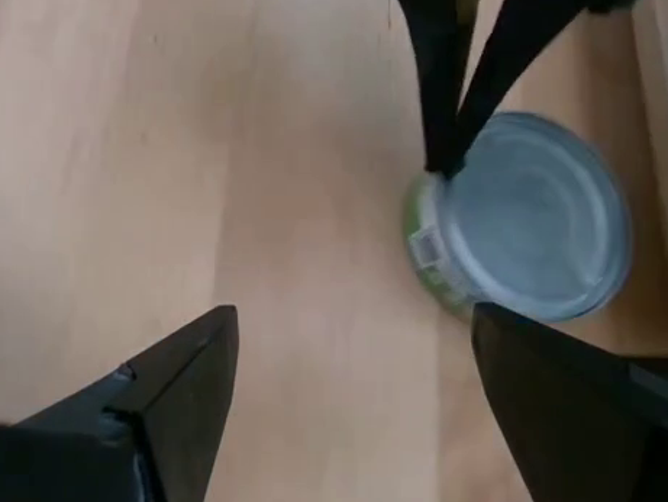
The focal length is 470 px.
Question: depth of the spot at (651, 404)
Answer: The camera is 66 mm from the spot at (651, 404).

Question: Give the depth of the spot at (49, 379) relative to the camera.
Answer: Close to 152 mm.

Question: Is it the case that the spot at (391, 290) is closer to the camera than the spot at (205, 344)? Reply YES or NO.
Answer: NO

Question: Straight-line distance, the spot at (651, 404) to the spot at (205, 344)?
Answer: Somewhere around 68 mm.

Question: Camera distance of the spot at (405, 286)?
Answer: It's roughly 201 mm from the lens.

